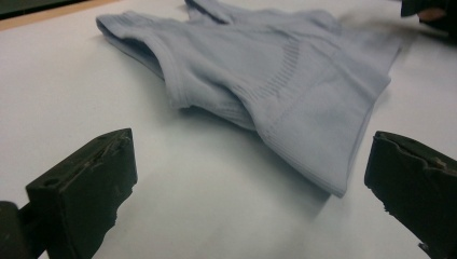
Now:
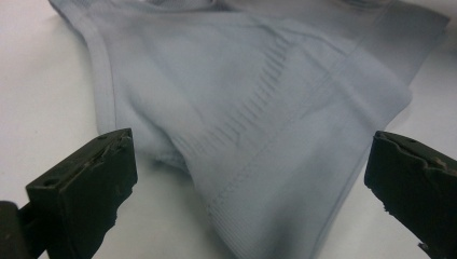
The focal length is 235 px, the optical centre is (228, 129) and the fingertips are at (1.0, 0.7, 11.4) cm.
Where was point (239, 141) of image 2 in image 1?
[279, 94]
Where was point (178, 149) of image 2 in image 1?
[237, 94]
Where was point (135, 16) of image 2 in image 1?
[179, 25]
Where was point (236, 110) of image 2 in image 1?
[271, 79]
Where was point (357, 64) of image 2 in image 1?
[349, 54]
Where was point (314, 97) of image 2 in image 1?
[324, 73]
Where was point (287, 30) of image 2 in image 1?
[296, 33]
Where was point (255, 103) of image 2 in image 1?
[284, 75]
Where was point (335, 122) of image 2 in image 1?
[342, 91]
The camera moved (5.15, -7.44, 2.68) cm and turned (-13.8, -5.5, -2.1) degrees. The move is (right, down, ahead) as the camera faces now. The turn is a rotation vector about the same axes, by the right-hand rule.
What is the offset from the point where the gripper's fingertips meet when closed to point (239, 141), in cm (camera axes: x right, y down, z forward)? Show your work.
Same point in image 1: (279, 94)
Lens distortion: small
Corrected for the turn = (279, 94) rotated by (13.8, 5.5, 2.1) degrees = (310, 33)
Disparity in y = 33 - 141 = -108 px
Pixels from centre = 33 - 129 = -96 px
Depth = (focal length * move down - pixels from centre * move ahead) / disparity = (235 * (-7.44) - (-96) * 2.68) / (-108) = (-1748.4 - (-257.28)) / (-108) = -1491.12 / (-108) = 13.8 cm
Right of the camera = (x - centre x) * depth / focal length = (239 - 228) * 13.8 / 235 = 0.6 cm
Down from the camera = (y - centre y) * depth / focal length = (141 - 129) * 13.8 / 235 = 0.7 cm
From the fingertips = (right, down, depth) - fingertips = (0.6, 0.7, 13.8) - (1.0, 0.7, 11.4) = (-0.4, 0.0, 2.4) cm
Would closing now pinch that exact spot? no
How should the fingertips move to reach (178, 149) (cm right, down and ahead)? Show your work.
Same point in image 1: (237, 94)
Lens distortion: small
Corrected for the turn = (237, 94) rotated by (13.8, 5.5, 2.1) degrees = (264, 33)
Disparity in y = 33 - 149 = -116 px
Pixels from centre = 33 - 129 = -96 px
Depth = (focal length * move down - pixels from centre * move ahead) / disparity = (235 * (-7.44) - (-96) * 2.68) / (-116) = (-1748.4 - (-257.28)) / (-116) = -1491.12 / (-116) = 12.9 cm
Right of the camera = (x - centre x) * depth / focal length = (178 - 228) * 12.9 / 235 = -2.7 cm
Down from the camera = (y - centre y) * depth / focal length = (149 - 129) * 12.9 / 235 = 1.1 cm
From the fingertips = (right, down, depth) - fingertips = (-2.7, 1.1, 12.9) - (1.0, 0.7, 11.4) = (-3.7, 0.4, 1.5) cm
Would closing now pinch that exact spot? maybe
